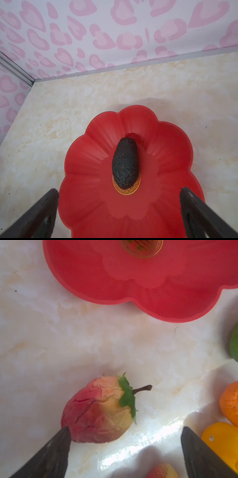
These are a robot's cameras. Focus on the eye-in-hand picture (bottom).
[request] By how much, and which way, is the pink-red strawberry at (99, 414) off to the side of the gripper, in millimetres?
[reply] left: 18 millimetres
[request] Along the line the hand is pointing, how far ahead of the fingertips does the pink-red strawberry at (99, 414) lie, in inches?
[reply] approximately 0.5 inches
